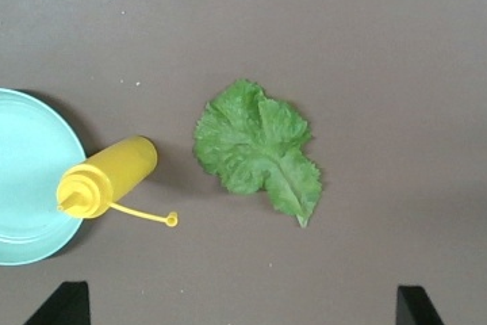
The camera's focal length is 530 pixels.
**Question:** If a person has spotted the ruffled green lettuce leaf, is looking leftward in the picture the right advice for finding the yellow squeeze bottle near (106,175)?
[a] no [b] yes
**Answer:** [b]

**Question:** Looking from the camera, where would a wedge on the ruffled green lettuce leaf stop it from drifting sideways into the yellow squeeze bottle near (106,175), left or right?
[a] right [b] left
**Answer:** [b]

